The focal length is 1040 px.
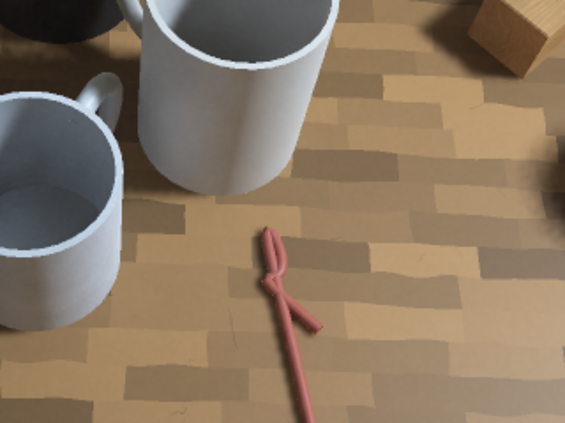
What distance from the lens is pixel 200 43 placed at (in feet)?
1.724

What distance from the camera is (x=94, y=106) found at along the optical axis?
0.441 metres

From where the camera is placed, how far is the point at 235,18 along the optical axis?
1.673 feet

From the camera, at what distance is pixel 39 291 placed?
1.393 feet

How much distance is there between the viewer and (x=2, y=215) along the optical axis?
483mm

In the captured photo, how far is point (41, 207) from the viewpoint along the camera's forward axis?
0.488m

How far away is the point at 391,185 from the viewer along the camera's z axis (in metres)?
0.527

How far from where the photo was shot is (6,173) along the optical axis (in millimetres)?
473

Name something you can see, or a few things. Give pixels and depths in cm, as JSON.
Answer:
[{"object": "mug", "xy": [232, 16], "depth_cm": 50.9}, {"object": "cube", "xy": [528, 16], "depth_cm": 53.9}]
